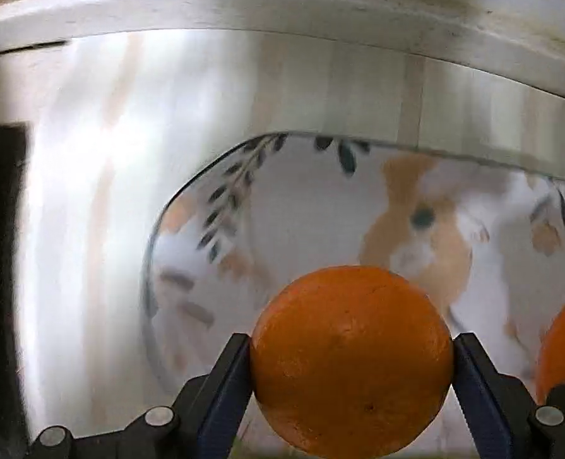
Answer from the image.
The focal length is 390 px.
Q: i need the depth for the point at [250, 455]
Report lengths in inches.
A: 8.0 inches
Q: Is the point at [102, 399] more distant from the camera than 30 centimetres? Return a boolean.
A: false
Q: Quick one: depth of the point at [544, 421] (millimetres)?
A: 62 millimetres
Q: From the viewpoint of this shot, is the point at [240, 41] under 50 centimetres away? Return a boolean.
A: true
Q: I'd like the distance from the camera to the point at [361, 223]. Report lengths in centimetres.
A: 19.5 centimetres
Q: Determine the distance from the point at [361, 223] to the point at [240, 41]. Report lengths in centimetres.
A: 12.4 centimetres
